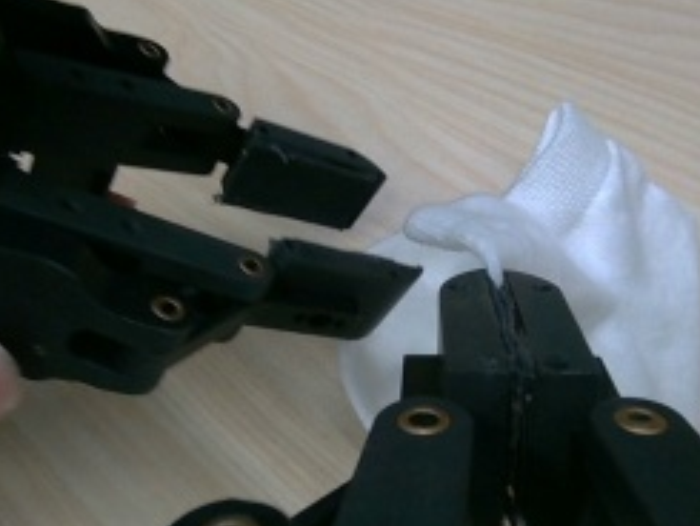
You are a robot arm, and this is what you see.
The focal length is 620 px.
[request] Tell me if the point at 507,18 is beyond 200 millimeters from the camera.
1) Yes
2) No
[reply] 1
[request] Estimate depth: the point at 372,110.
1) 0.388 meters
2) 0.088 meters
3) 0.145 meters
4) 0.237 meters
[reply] 4
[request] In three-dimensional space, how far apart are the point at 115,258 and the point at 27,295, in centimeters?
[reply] 1.5 centimeters
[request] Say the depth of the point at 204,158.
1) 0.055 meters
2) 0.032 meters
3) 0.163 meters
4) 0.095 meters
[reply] 3
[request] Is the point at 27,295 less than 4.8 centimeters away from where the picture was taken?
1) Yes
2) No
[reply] 2
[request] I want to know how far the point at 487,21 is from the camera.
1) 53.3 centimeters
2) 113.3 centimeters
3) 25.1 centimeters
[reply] 3
